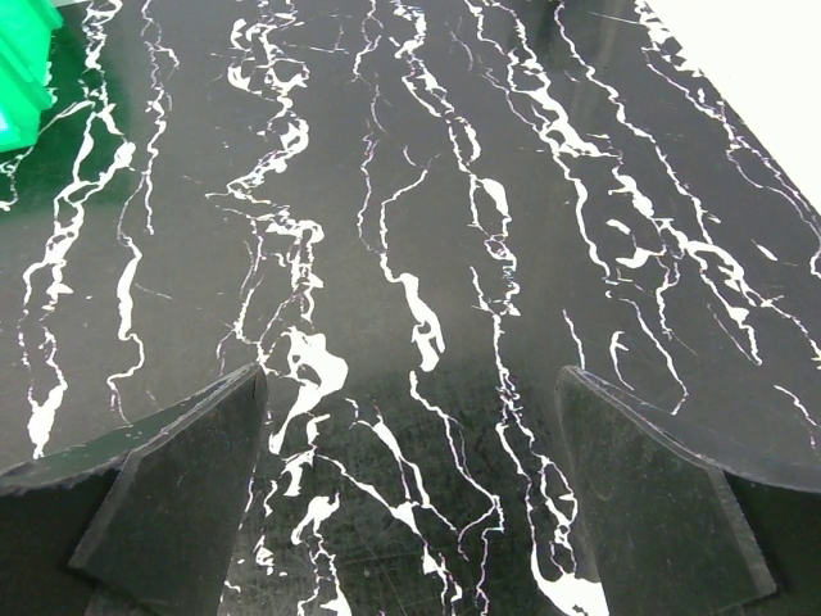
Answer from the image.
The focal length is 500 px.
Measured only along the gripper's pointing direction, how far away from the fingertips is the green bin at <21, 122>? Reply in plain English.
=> Only counting the approach direction, the green bin at <21, 122> is forward of the fingertip plane by 18.9 centimetres.
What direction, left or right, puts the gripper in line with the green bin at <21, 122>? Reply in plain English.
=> Relative to the gripper, the green bin at <21, 122> is on the left.
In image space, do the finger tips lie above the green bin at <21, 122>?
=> No.
